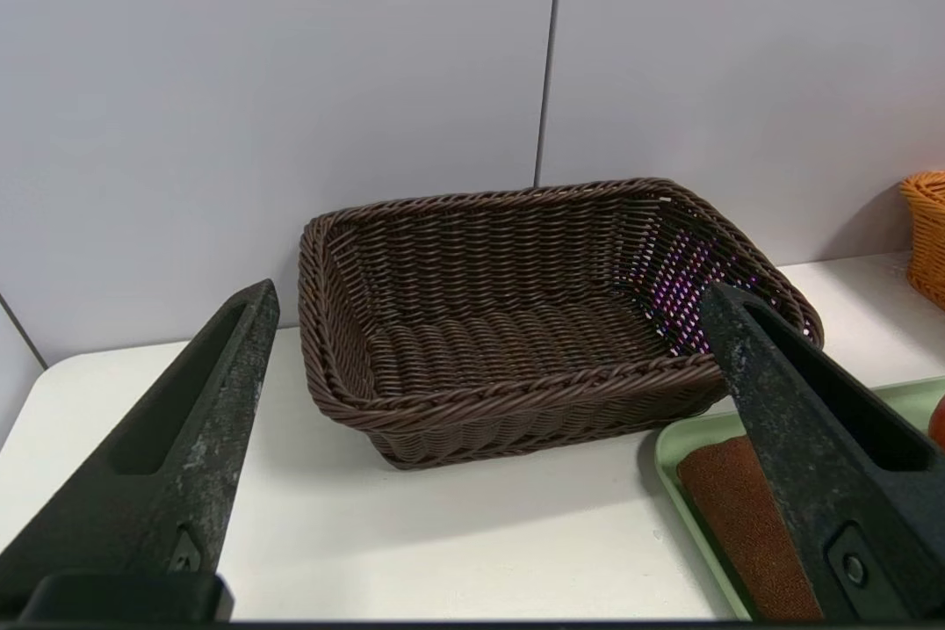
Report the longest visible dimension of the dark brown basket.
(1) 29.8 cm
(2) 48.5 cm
(1)
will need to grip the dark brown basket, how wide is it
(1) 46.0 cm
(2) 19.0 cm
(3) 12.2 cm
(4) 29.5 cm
(2)
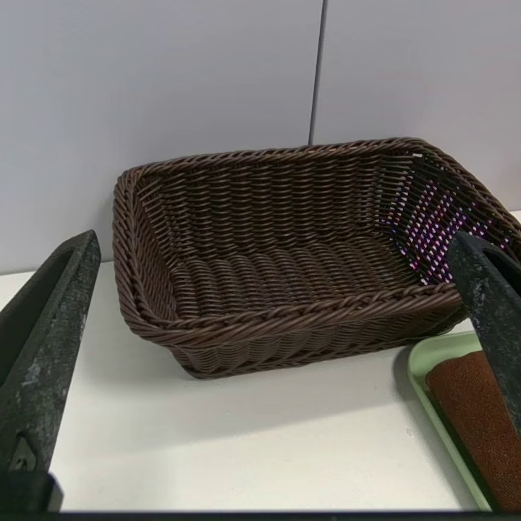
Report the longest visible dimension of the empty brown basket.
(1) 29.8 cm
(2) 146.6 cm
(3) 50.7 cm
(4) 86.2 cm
(1)
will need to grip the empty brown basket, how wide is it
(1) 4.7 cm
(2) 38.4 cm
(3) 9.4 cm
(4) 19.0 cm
(4)
